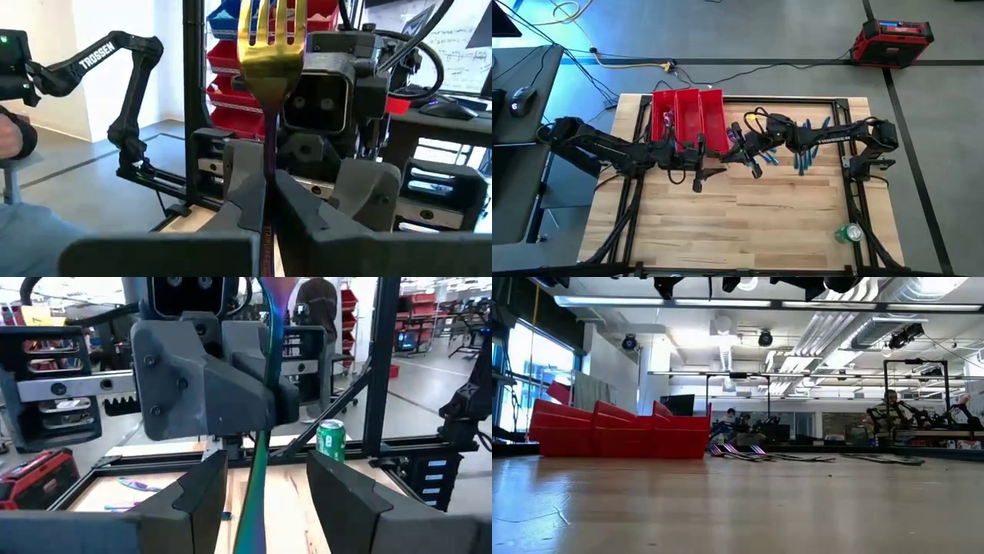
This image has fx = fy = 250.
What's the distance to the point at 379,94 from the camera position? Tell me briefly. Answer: 15.4 cm from the camera.
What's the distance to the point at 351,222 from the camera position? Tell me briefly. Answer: 6.2 cm from the camera.
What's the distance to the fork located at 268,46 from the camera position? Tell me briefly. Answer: 8.7 cm from the camera.
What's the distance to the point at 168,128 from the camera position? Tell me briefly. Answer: 326.3 cm from the camera.
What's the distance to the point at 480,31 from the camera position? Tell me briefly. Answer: 90.5 cm from the camera.
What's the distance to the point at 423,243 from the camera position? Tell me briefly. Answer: 3.4 cm from the camera.
